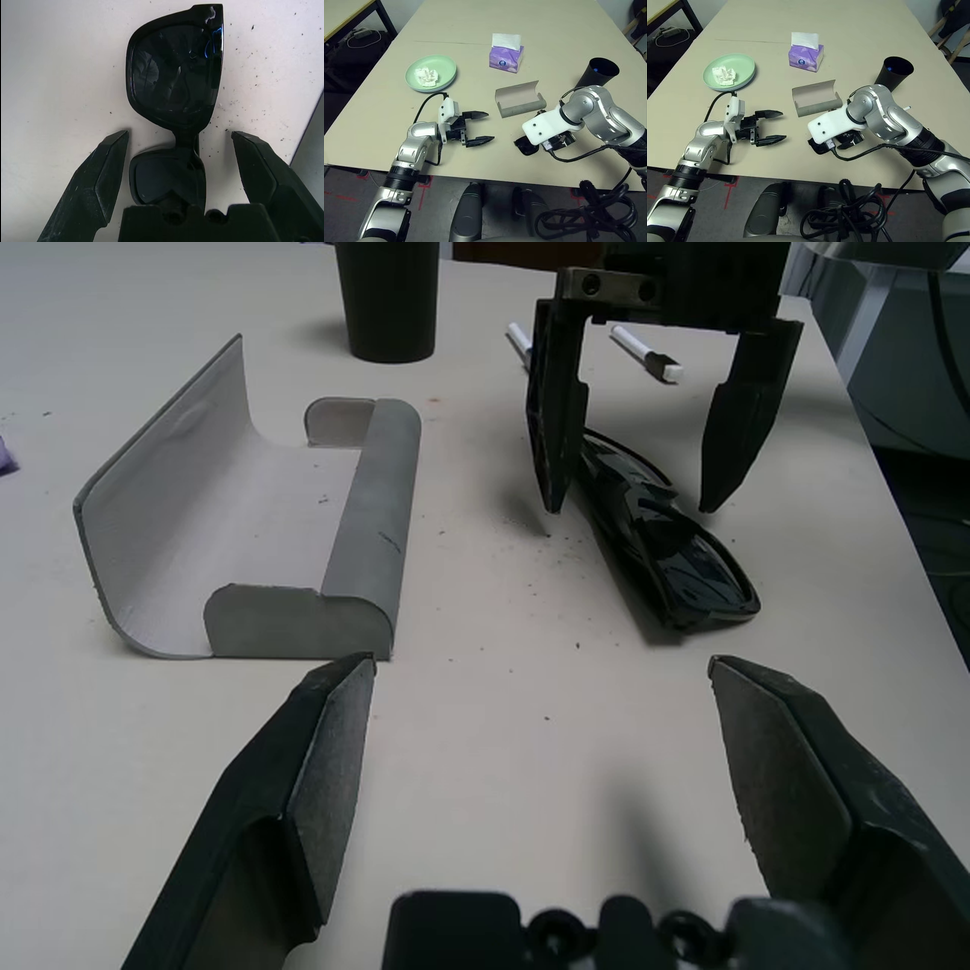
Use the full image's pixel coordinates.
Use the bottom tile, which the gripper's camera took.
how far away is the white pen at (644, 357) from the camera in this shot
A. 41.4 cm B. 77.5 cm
A
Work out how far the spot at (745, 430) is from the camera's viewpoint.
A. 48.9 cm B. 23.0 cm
B
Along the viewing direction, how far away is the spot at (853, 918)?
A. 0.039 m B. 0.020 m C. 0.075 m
C
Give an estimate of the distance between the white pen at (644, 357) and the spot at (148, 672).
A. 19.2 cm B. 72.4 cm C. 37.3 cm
C
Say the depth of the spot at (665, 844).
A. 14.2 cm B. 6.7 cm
A
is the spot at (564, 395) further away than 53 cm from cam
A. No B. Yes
A
